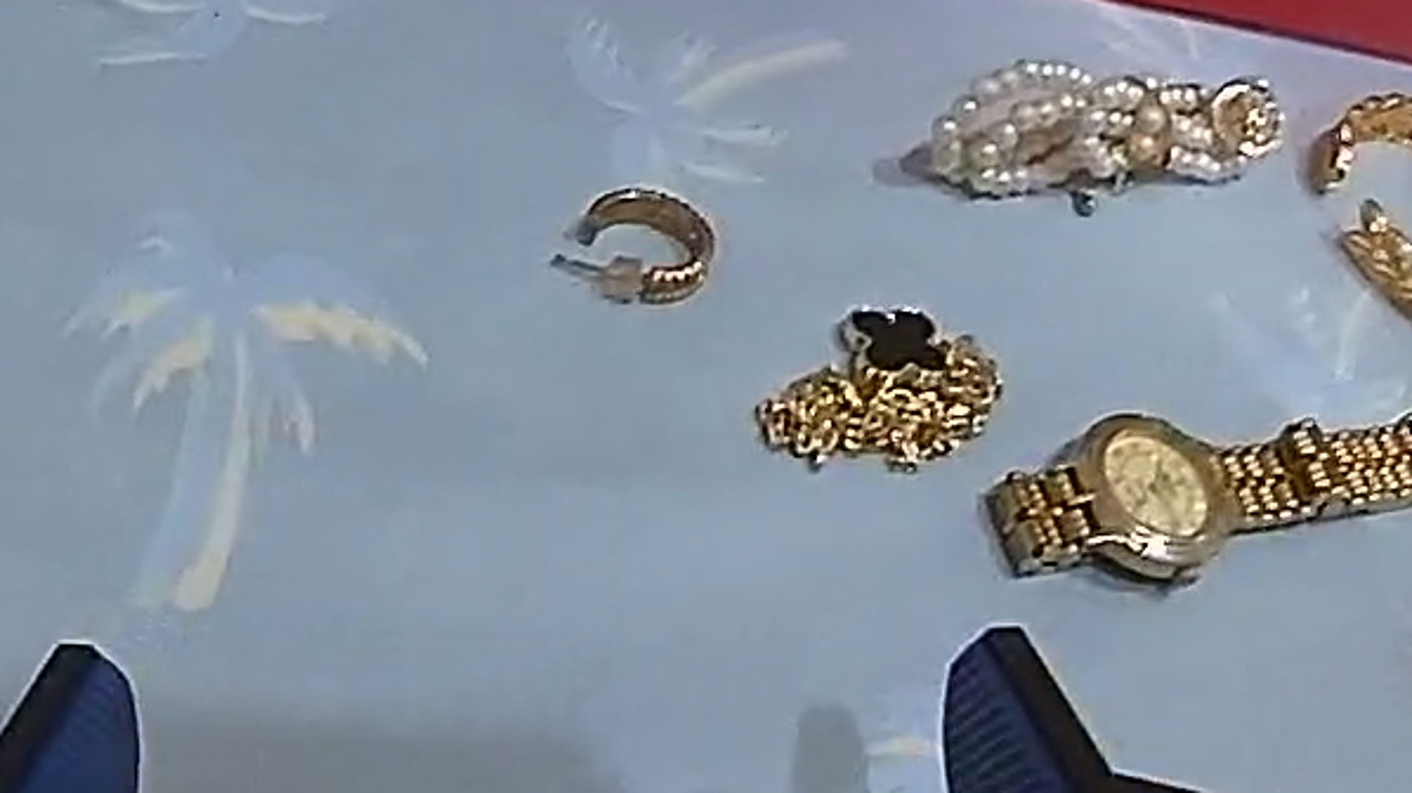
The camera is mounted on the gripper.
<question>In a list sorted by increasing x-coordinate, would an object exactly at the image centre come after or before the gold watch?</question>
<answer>before</answer>
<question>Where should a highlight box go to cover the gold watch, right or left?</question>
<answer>right</answer>
